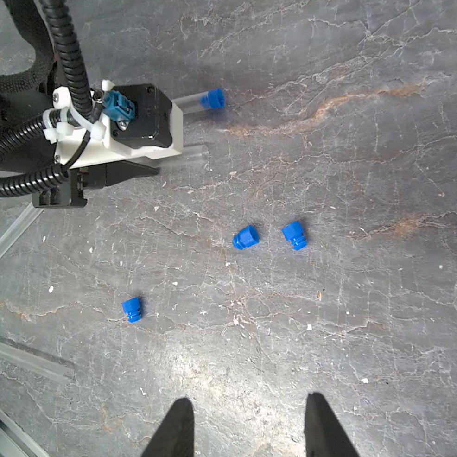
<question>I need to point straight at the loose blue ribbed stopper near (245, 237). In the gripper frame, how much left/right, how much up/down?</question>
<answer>Left by 0.1 in, down by 1.0 in.</answer>
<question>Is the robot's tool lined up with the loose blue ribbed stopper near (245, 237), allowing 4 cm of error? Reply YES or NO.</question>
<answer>YES.</answer>
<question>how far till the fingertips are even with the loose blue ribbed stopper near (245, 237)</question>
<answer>7.1 in.</answer>
